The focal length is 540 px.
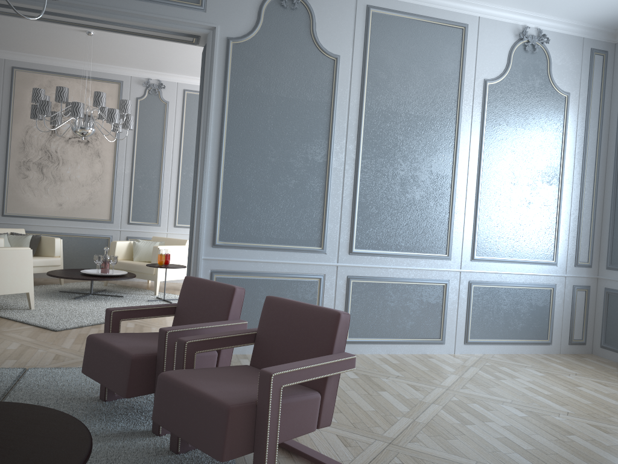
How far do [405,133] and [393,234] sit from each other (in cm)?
77

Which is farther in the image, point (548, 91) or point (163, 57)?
point (163, 57)

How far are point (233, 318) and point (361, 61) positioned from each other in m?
2.25

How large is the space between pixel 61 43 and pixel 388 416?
5448mm

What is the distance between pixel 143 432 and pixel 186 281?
823mm

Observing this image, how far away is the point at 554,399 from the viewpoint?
3244 mm

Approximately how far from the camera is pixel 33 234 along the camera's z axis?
6.67 meters

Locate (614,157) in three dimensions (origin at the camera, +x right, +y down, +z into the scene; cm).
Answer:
(257, -55, 449)

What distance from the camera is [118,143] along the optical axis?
692 centimetres

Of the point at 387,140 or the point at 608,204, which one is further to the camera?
the point at 608,204

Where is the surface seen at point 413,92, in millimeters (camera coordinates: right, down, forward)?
(795, -986, 4065)

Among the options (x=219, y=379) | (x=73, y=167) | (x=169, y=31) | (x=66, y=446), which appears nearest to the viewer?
(x=66, y=446)

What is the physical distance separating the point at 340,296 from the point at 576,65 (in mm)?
2776

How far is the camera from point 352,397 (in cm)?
300

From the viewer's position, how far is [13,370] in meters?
3.01

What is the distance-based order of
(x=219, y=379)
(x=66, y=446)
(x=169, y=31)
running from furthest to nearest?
(x=169, y=31) > (x=219, y=379) > (x=66, y=446)

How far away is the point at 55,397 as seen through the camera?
8.68 feet

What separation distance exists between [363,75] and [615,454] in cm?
280

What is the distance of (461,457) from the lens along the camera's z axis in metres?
2.31

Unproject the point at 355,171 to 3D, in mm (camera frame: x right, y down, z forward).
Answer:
(345, -378, 3947)

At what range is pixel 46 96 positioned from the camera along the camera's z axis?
18.1ft

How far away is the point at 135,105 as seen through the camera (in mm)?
6966
